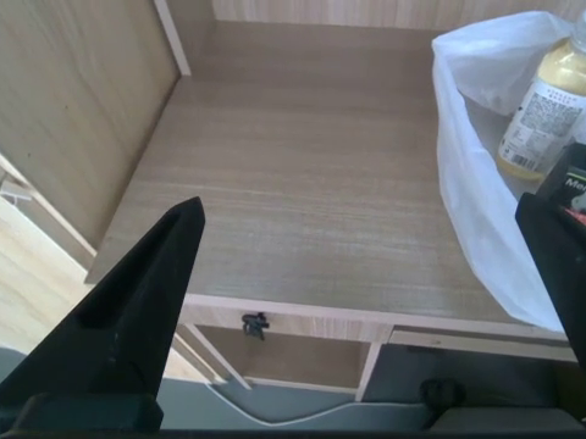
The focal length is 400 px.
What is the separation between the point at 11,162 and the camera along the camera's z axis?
0.345 metres

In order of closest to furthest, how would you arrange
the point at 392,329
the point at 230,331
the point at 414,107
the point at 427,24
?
the point at 392,329 < the point at 414,107 < the point at 427,24 < the point at 230,331

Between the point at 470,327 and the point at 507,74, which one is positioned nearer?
the point at 470,327

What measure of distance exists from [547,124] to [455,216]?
132 mm

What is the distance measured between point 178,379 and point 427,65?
92.6cm

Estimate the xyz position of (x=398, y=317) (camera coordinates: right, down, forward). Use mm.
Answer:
(102, 94, 377)

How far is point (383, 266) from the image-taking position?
402 mm

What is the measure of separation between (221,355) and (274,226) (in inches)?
15.92

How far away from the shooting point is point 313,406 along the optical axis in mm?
990

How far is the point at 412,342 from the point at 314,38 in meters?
0.473

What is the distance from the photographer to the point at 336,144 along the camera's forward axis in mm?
501

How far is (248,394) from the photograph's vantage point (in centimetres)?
102.1

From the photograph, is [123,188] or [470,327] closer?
[470,327]

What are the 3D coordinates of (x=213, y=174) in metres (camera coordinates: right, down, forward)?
(-0.092, -0.052, 0.483)

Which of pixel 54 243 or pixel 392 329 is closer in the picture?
pixel 54 243

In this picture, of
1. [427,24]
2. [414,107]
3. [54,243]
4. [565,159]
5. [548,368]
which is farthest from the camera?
[548,368]

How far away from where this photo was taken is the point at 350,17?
631mm

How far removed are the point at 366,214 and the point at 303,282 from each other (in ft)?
0.349

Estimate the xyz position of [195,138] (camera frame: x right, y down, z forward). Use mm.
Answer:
(-120, -101, 519)

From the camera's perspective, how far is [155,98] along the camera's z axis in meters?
0.544

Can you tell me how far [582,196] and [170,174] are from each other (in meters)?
0.432

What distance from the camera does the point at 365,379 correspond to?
76.1 centimetres

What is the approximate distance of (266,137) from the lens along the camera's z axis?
51.4cm
